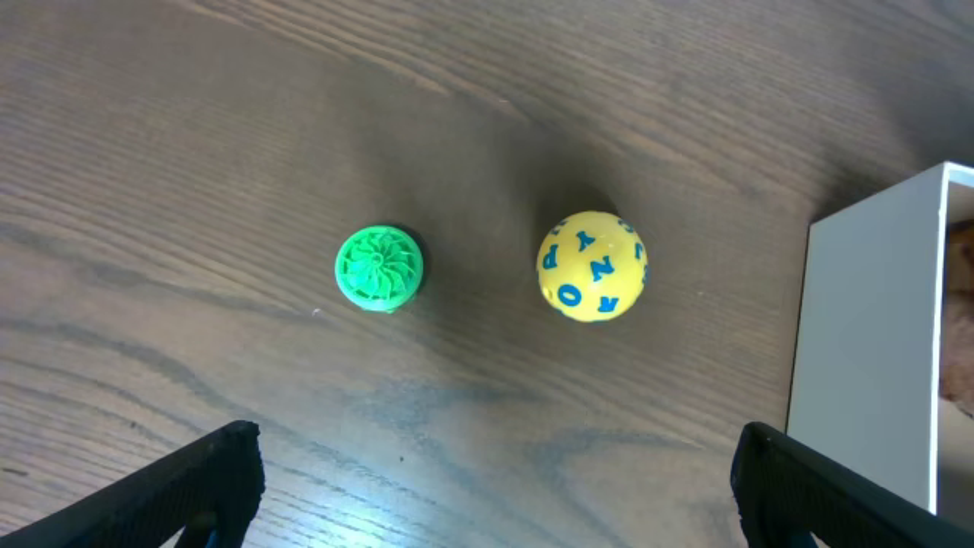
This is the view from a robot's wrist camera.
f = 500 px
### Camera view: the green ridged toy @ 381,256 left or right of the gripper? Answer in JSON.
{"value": "left"}

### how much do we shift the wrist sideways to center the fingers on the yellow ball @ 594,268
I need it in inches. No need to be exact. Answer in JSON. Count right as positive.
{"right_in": 2}

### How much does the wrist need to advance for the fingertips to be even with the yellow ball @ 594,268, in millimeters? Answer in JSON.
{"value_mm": 170}

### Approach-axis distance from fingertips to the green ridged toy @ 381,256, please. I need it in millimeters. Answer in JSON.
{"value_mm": 197}

